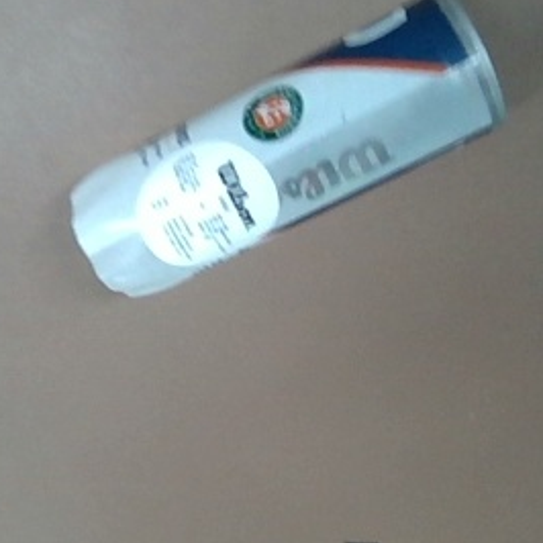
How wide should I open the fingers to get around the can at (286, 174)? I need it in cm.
6.7 cm.
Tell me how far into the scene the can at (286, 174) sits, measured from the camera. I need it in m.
0.377 m.
